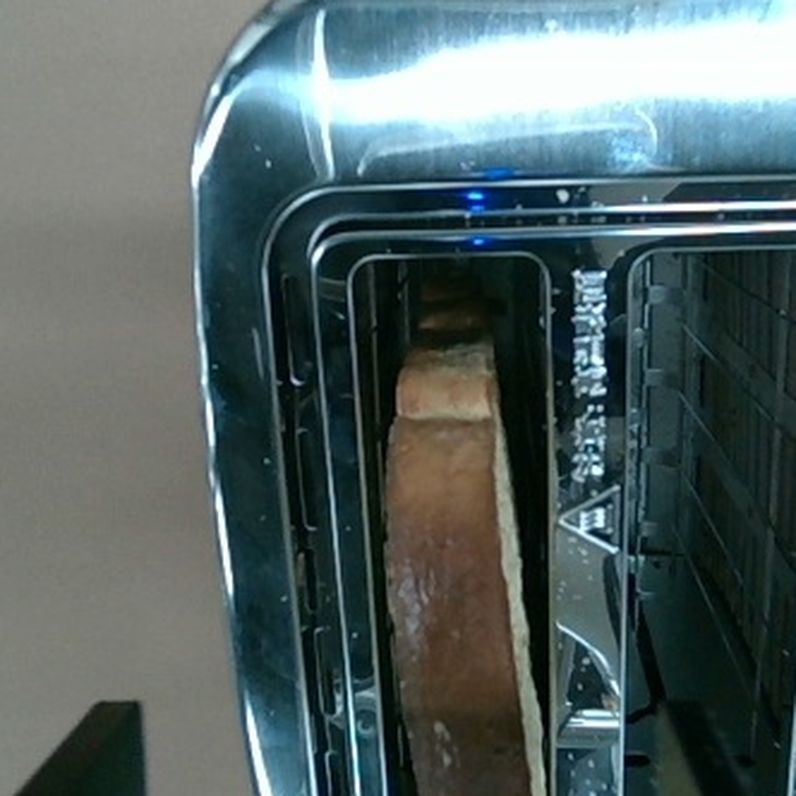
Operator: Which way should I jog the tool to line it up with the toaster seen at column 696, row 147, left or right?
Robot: right
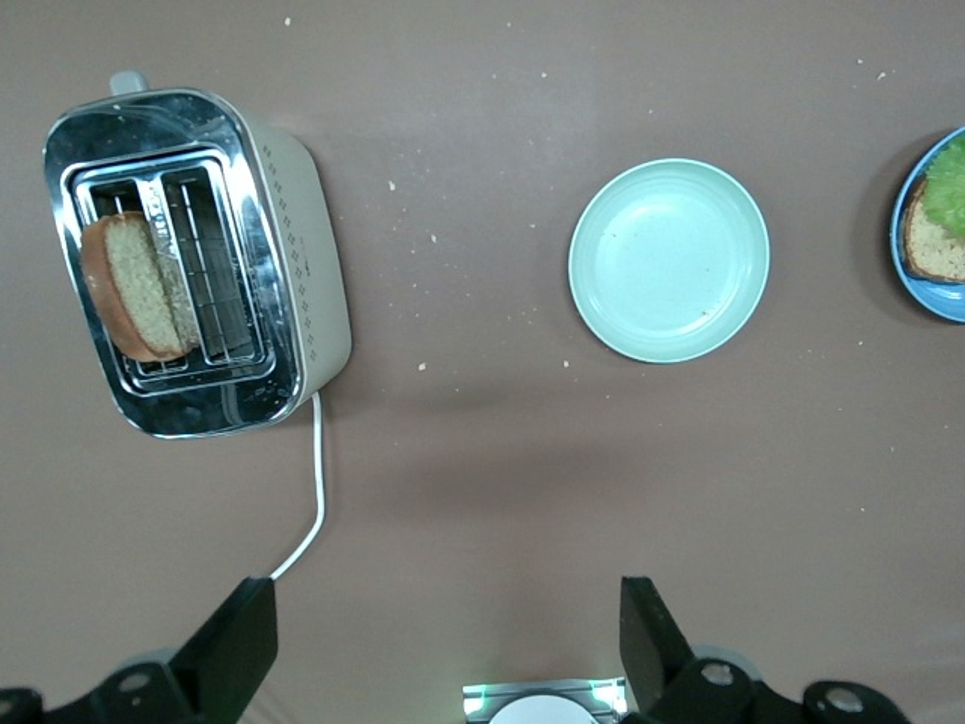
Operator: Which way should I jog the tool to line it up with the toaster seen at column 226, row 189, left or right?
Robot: left
